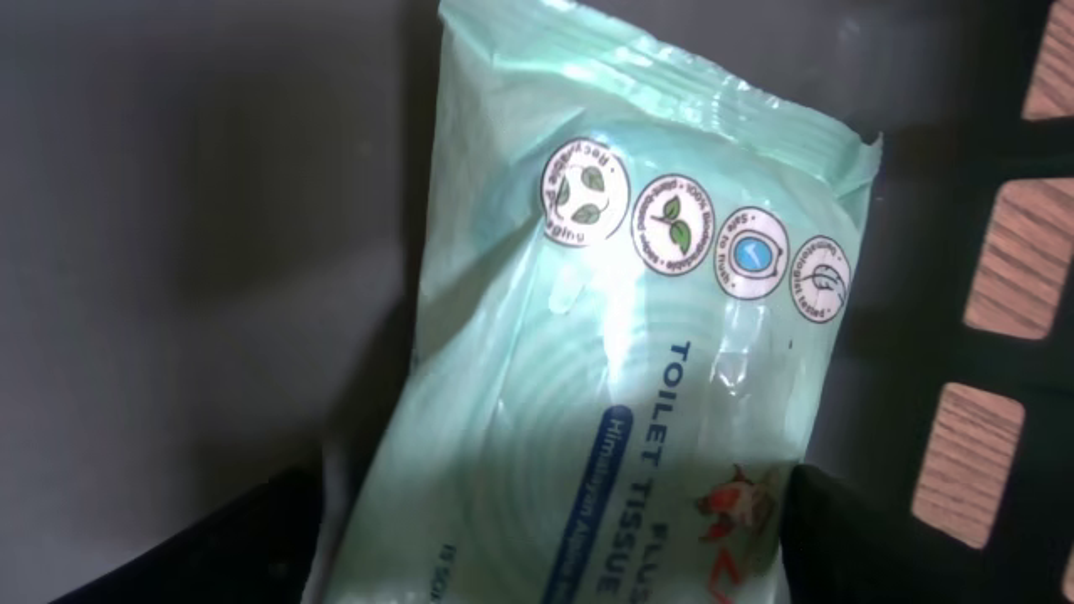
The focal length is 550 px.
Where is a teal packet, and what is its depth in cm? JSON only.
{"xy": [650, 195], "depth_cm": 7.5}
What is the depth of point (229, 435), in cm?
9.8
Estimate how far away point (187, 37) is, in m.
0.088
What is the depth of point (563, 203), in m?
0.072
